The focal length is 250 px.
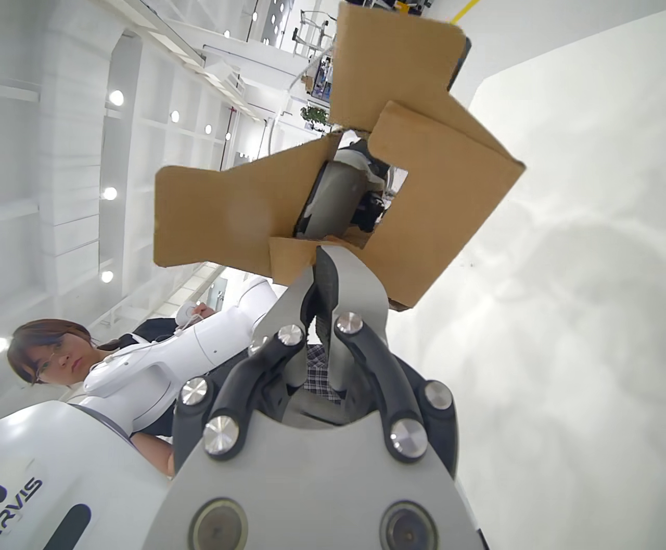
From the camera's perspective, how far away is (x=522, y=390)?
0.271 meters

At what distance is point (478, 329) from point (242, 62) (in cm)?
648.8

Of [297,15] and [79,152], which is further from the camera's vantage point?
[297,15]

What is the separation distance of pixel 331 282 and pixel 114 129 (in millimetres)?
5411

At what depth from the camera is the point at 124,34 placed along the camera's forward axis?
3.459 meters

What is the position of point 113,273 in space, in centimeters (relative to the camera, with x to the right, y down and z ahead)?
(-390.4, 20.5, 449.5)

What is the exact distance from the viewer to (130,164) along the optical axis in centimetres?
425.9

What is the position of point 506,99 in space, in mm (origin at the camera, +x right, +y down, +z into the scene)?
(319, -282, 404)

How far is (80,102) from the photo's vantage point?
10.477ft

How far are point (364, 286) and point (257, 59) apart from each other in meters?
6.489

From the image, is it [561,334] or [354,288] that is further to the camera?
[561,334]

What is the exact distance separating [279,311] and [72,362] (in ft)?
2.914

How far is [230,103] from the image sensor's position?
6.611 m

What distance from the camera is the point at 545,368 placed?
0.252 meters

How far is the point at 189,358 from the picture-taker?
0.439m

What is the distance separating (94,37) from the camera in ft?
9.898

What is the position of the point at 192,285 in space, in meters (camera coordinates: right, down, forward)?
(-3.390, 0.589, 6.402)

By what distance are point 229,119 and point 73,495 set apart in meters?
8.133

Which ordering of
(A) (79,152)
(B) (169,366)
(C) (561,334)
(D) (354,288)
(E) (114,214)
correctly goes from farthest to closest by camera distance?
(E) (114,214) → (A) (79,152) → (B) (169,366) → (C) (561,334) → (D) (354,288)

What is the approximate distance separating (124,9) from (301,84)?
3.334 metres

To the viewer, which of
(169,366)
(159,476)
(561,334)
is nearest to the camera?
(561,334)

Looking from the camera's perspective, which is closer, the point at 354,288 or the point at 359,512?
the point at 359,512

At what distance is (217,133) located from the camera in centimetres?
641.3
